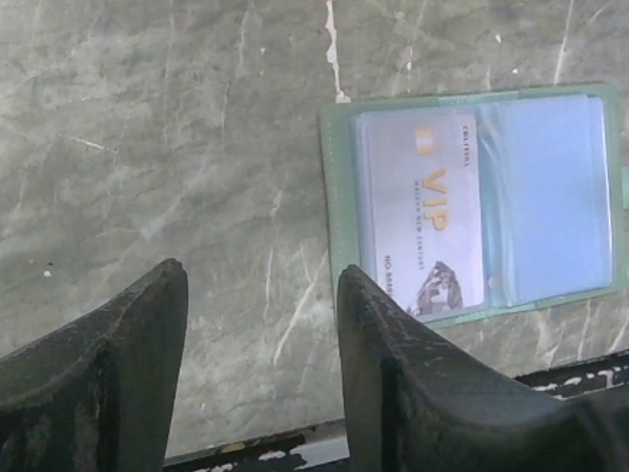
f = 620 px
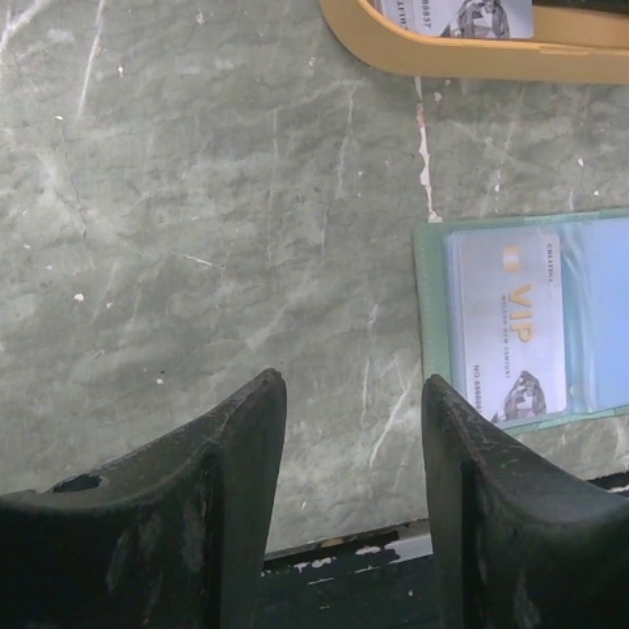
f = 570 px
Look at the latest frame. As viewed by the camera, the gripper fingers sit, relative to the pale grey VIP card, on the left.
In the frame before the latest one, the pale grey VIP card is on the right.
